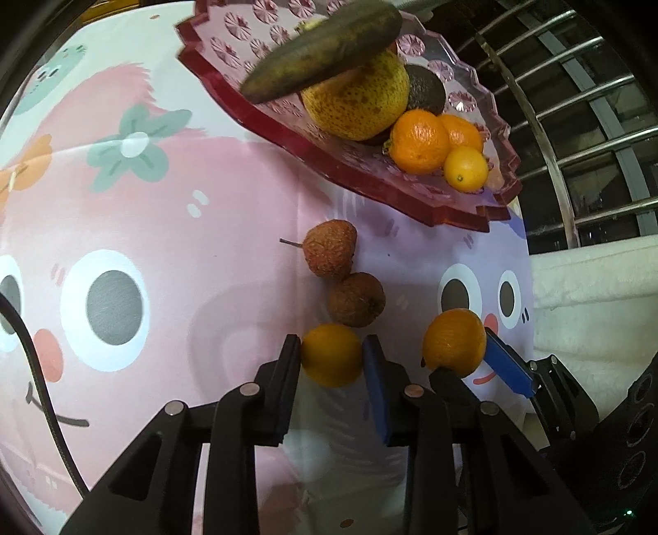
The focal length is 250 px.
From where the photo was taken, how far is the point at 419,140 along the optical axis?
0.129 meters

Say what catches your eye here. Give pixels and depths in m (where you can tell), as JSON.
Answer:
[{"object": "white fluffy cover", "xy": [596, 295]}, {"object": "small yellow-orange fruit", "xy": [332, 354], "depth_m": 0.115}]

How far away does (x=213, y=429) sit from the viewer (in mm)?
56

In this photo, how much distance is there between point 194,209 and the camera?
0.126m

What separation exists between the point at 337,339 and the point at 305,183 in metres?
0.099

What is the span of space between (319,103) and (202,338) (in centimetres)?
14.9

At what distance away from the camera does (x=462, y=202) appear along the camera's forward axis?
0.405ft

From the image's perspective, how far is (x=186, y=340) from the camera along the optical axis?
0.118 meters

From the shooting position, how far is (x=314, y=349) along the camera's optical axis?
11.6cm

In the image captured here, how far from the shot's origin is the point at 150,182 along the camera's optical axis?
0.380 ft

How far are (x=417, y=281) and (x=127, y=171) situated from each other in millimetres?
215

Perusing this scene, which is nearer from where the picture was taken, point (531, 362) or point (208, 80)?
point (208, 80)

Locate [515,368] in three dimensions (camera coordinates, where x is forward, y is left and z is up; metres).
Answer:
(0.117, -0.115, -0.054)

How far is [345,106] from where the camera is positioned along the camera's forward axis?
118 mm

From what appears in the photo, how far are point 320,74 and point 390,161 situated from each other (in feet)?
0.289

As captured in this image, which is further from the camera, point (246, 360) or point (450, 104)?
point (450, 104)

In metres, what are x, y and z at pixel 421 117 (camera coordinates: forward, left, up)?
(0.126, -0.058, 0.100)

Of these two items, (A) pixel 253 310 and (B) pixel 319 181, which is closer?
(A) pixel 253 310
